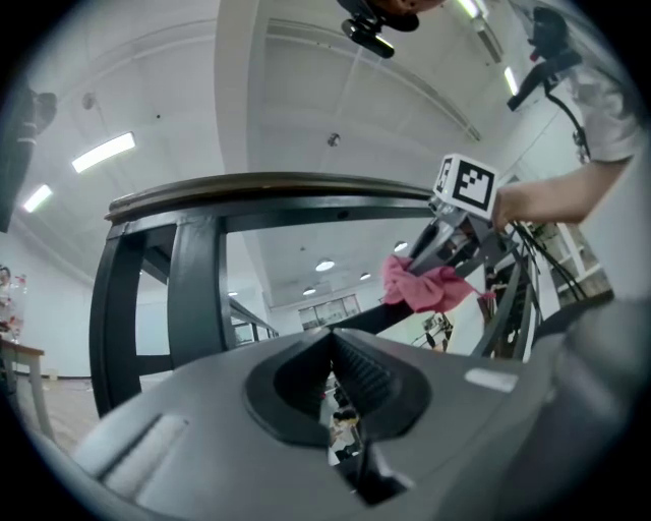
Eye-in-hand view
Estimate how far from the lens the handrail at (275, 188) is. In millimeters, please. About 210 mm from the camera.
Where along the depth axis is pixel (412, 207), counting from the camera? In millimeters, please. The camera is 318 mm from pixel (412, 207).
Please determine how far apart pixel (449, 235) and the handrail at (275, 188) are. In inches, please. Looks like 10.1 in.
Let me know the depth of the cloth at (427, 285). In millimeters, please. It's roughly 205 mm from the lens.
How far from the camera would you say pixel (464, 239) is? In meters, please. Around 0.175 m.
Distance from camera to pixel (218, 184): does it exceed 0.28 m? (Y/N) N
